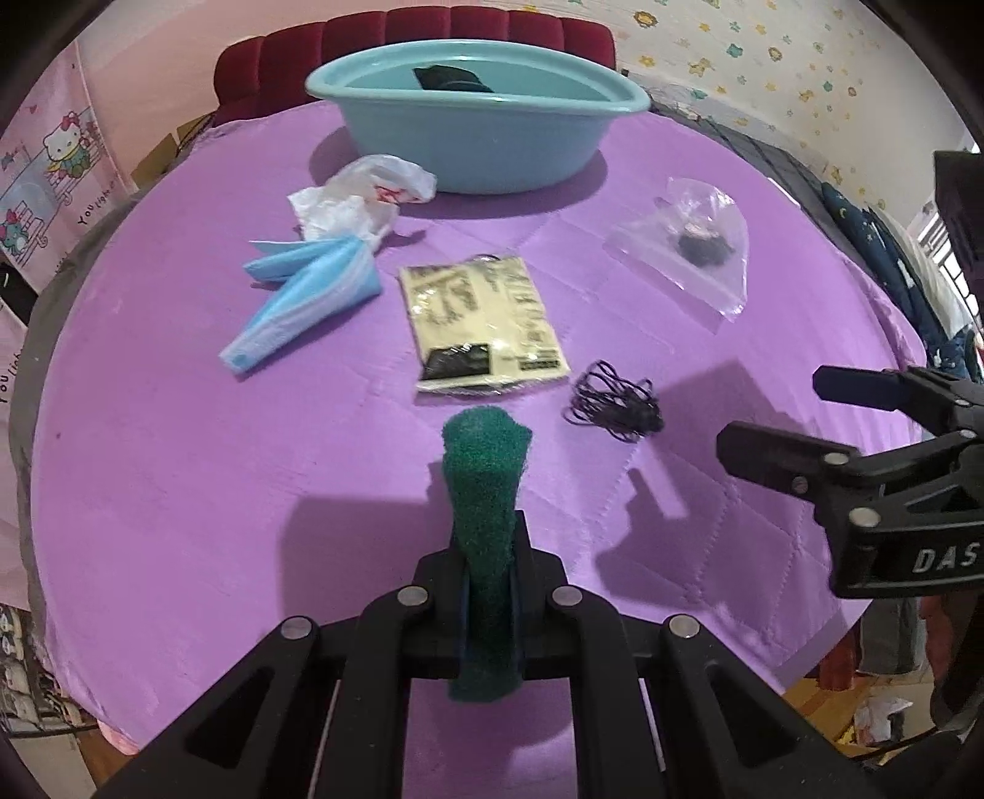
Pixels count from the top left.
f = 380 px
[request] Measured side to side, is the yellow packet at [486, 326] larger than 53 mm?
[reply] yes
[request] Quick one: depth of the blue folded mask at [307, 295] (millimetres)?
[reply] 156 mm
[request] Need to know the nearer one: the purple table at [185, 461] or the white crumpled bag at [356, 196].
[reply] the purple table
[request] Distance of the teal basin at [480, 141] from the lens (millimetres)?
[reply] 178 mm
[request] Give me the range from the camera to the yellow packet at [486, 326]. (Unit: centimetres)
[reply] 17.7 cm
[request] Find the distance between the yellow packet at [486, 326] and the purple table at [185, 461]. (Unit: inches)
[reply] 6.7 in
